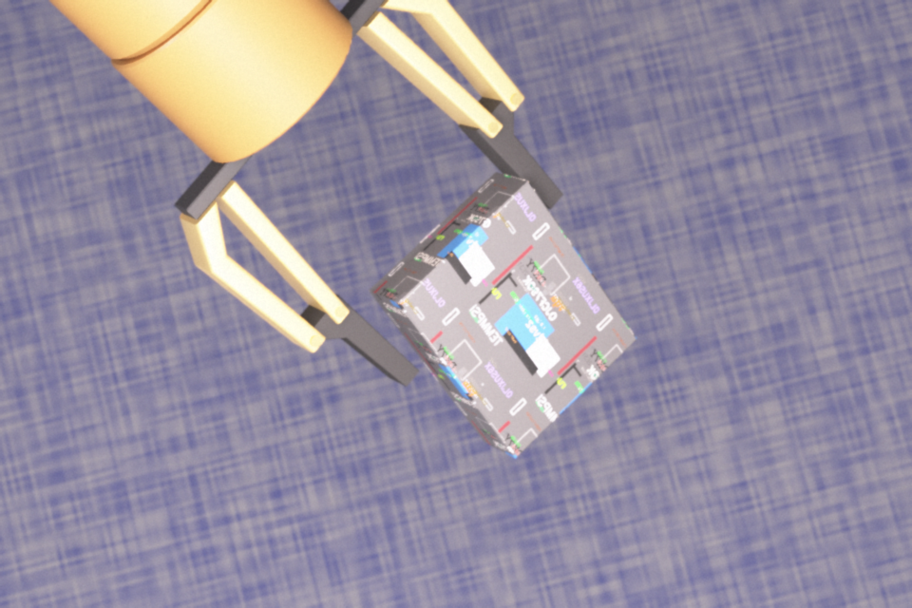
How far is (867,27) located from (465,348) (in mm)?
462

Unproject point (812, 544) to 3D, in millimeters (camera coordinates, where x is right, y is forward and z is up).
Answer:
(203, 1069, -137)

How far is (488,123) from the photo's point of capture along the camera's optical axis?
0.748 meters

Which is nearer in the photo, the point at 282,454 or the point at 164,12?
the point at 164,12

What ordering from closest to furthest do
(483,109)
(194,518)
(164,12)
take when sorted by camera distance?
1. (164,12)
2. (483,109)
3. (194,518)

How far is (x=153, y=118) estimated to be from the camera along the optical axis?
3.614ft

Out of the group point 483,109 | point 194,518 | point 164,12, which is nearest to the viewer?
point 164,12

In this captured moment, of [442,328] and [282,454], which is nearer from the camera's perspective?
[442,328]

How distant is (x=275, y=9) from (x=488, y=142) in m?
0.120

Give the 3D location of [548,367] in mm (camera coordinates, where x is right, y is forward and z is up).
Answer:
(38, 780, -26)

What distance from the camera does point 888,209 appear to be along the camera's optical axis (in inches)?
43.11

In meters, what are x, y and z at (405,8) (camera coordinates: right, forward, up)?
(-0.020, 0.723, 0.114)

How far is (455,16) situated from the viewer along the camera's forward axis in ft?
2.405

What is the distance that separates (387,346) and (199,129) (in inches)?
4.74

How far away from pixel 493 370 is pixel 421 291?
4.9 centimetres

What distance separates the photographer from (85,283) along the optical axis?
1.088 m

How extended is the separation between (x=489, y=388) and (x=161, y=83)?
19.0 cm

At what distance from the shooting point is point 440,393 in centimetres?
108.0

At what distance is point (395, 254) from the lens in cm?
109.1

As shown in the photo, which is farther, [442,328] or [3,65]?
[3,65]

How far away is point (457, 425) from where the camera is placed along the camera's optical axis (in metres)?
1.078

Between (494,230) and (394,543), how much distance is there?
0.358 metres

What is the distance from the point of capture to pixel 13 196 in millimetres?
1095
